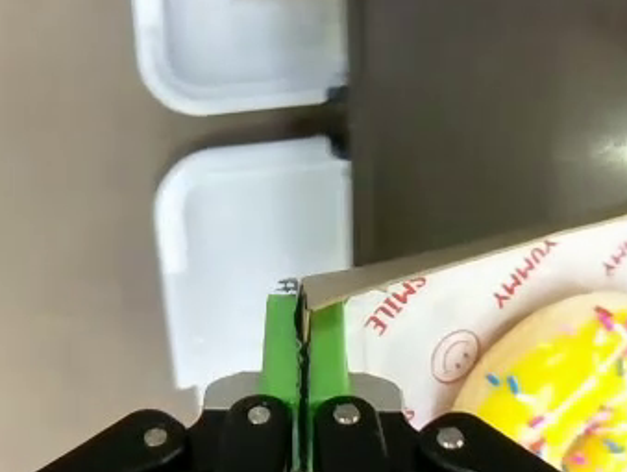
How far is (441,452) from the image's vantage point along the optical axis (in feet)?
0.320

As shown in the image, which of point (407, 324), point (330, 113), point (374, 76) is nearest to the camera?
point (407, 324)

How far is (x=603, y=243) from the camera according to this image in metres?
0.183

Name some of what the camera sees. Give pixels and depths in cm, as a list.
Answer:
- yellow donut [592,384]: 17.3 cm
- brown tray [544,32]: 30.3 cm

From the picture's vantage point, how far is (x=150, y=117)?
46.2 centimetres

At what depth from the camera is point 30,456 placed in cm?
51.7

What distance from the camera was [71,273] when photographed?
48.1cm

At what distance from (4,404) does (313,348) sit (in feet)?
1.530

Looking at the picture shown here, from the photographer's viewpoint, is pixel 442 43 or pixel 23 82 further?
pixel 23 82

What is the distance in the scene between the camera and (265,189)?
0.487 metres

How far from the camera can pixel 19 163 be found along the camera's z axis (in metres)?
0.450

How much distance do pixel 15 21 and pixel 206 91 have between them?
147 millimetres

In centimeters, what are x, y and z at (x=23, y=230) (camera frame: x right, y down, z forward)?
(-21.4, -0.1, 46.4)

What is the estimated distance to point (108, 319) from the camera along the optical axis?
19.60 inches

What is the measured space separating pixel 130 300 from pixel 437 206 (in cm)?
28.1

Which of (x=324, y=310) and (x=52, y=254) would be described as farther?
(x=52, y=254)

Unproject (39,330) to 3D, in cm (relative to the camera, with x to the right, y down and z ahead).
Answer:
(-21.1, 7.6, 48.8)

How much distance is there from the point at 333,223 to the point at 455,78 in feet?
0.747
